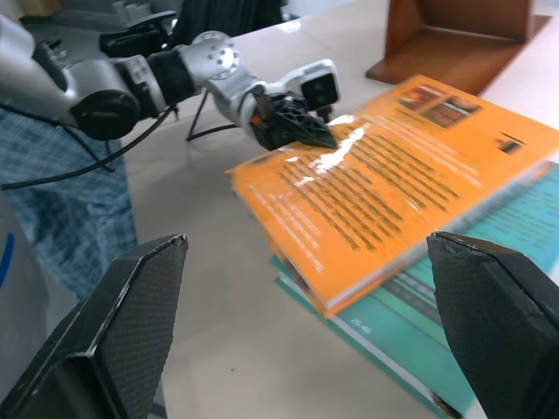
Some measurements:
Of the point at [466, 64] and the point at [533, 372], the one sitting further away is the point at [466, 64].
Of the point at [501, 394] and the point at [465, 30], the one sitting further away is the point at [465, 30].
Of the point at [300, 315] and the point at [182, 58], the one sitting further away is the point at [182, 58].
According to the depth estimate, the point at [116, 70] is 347 mm from the camera.
